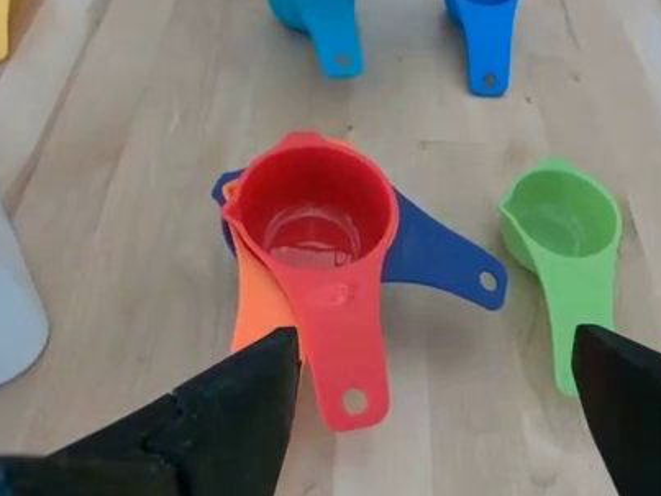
[request] If someone said the navy plastic measuring cup at (437, 260) is to the right of the red cup at (312, 209) in this photo, would they be wrong? Answer in JSON.
[reply] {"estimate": "no"}
[request] From the camera's view, which side of the navy plastic measuring cup at (437, 260) faces away from the red cup at (312, 209), right or left, so a sideways reach there won't hit the red cup at (312, 209)? Answer in JSON.
[reply] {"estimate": "right"}
